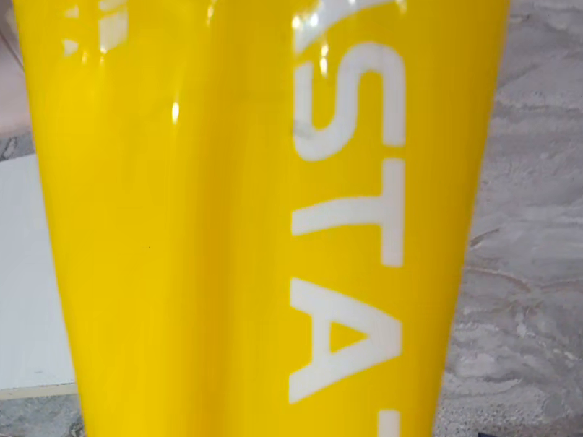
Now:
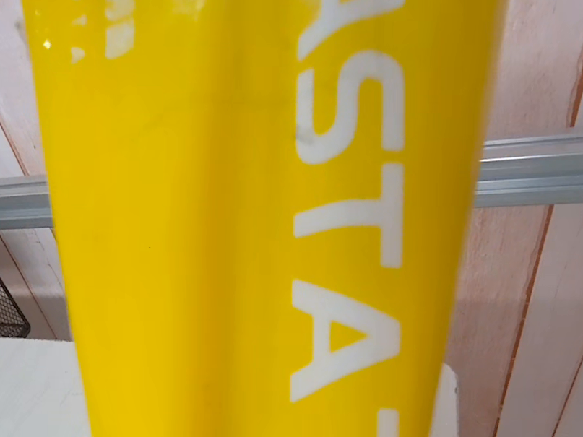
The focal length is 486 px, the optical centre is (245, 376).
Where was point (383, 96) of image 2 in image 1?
moved
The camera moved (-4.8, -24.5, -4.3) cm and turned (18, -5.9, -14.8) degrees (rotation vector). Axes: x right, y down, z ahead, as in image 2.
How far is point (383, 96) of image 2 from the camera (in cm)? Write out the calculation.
Match in image 1: it moved, so can't triangulate
Depth ≈ 5.4 cm
